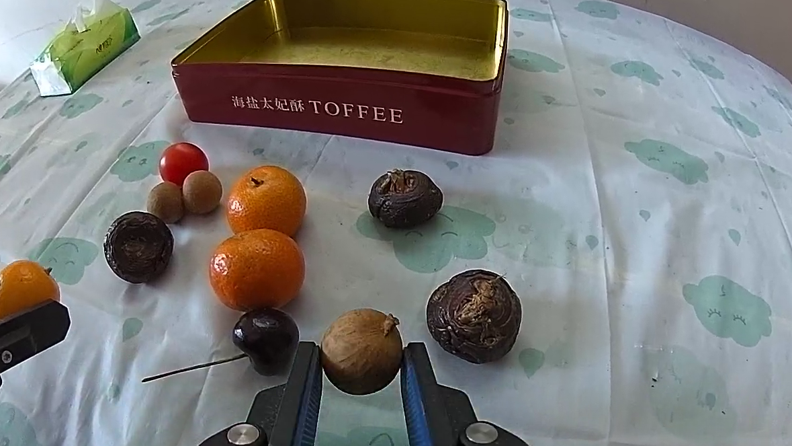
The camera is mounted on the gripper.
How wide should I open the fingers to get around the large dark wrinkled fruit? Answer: Roughly 3.7 cm
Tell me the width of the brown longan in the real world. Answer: Roughly 2.3 cm
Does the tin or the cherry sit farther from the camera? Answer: The tin
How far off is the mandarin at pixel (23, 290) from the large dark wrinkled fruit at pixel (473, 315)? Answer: Roughly 18.6 cm
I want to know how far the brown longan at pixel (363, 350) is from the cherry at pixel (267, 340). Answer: Roughly 6.0 cm
